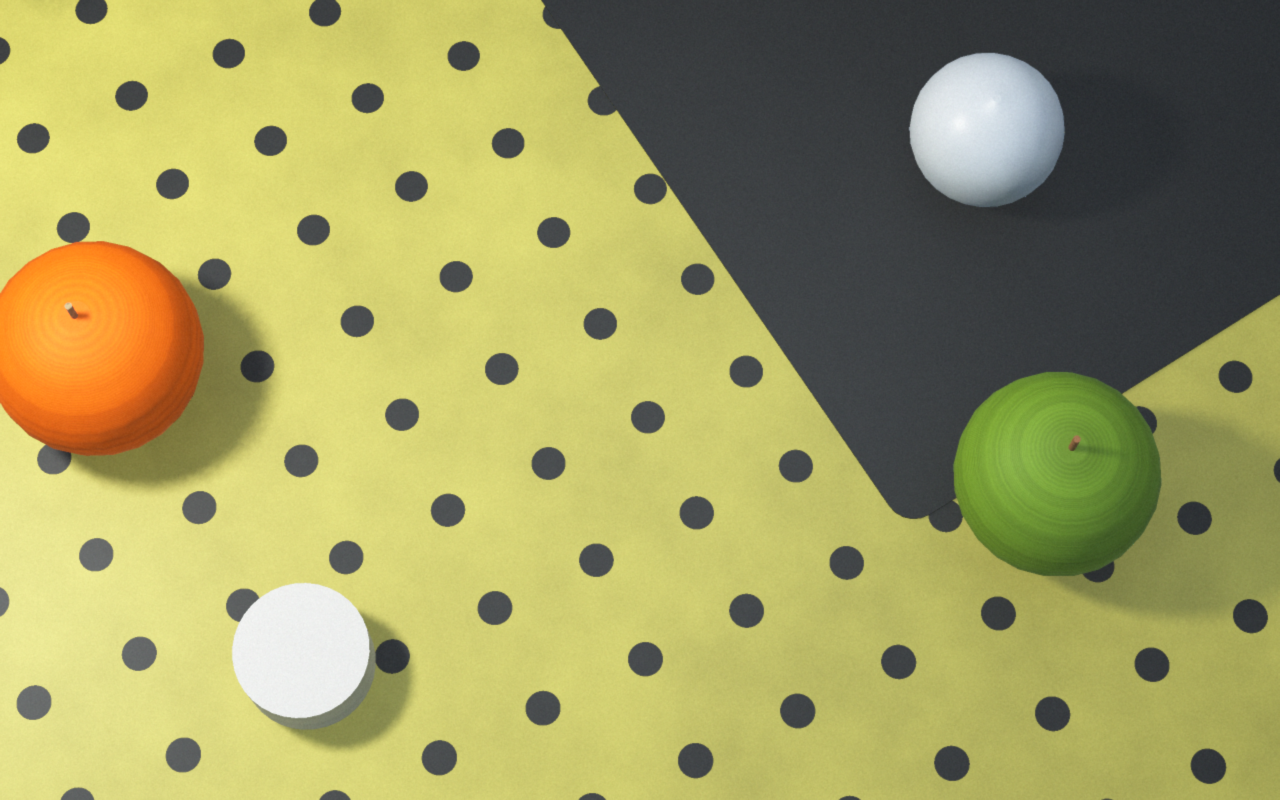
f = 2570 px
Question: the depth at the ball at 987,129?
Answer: 0.923 m

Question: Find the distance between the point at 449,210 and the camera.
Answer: 0.973 m

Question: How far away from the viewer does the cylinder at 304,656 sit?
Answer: 0.897 m

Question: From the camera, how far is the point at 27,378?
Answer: 0.887 m

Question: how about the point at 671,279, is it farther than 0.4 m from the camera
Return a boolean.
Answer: True

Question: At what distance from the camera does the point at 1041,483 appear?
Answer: 0.873 m

